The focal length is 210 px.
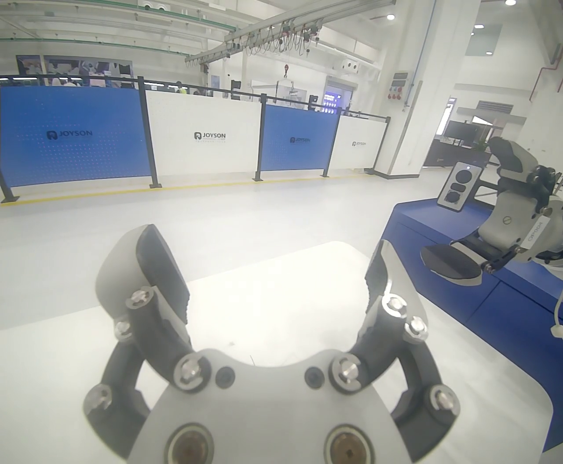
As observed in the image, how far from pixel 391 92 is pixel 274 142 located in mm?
2549

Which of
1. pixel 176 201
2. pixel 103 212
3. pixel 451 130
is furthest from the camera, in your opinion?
pixel 451 130

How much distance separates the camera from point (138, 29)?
426.1 centimetres

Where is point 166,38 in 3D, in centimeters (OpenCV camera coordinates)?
(-249.9, -451.2, 459.7)

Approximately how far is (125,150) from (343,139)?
10.996 ft

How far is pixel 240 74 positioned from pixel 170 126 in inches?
151.68

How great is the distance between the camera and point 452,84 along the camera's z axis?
11.391 feet

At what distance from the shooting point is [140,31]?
4.314 metres

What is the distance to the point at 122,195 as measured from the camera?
7.712 feet

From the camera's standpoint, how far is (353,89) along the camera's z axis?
526.4cm

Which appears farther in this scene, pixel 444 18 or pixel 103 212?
pixel 444 18

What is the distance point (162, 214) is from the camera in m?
2.102

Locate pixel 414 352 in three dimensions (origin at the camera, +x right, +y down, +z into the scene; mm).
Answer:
(51, 44, 73)

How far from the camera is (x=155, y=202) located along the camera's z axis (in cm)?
229.1

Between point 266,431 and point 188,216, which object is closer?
point 266,431

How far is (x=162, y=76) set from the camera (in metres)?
4.901

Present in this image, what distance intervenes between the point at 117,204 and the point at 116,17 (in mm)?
4951

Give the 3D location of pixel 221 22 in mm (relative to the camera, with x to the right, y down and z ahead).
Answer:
(-1219, -4926, 4636)

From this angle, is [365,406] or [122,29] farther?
[122,29]

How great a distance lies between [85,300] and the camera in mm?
1186

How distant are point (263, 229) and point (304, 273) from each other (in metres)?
1.522

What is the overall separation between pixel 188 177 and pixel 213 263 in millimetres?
1895

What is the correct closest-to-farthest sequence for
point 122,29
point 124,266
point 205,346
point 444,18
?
point 124,266 < point 205,346 < point 444,18 < point 122,29
